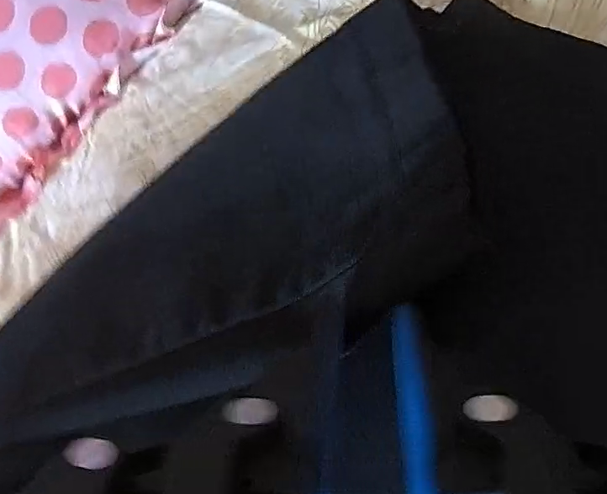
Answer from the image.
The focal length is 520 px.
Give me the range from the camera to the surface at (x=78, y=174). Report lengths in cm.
31.8 centimetres
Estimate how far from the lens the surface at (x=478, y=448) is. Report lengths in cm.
7.3 centimetres
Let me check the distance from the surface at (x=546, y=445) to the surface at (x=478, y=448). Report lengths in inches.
0.4 inches
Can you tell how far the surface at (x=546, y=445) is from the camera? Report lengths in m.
0.070 metres
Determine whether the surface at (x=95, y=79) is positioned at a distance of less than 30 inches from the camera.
Yes
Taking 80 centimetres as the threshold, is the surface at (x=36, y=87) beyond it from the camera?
No
